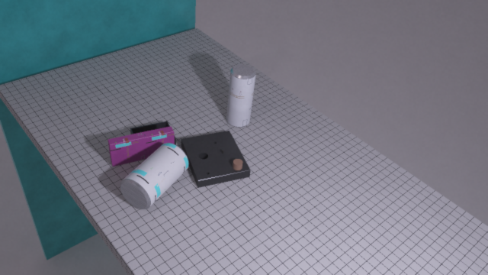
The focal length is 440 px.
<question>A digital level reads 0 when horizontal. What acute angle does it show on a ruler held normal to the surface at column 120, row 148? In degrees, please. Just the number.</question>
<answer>0</answer>
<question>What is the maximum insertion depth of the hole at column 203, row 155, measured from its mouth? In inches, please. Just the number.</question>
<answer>0.4</answer>
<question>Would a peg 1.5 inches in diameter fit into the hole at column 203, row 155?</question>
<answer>no</answer>
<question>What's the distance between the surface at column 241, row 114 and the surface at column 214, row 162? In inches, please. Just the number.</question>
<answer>5.7</answer>
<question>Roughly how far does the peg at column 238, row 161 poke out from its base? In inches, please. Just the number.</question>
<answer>0.5</answer>
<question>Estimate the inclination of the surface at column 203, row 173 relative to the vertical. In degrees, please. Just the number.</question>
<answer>89</answer>
